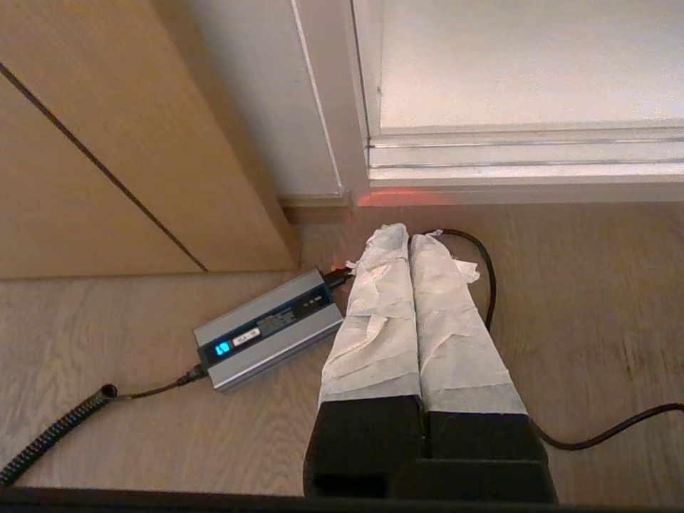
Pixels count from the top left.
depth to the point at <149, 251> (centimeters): 73.9
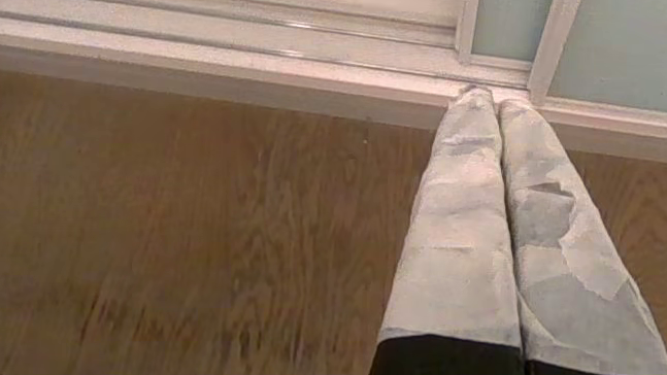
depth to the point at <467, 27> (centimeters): 68.8
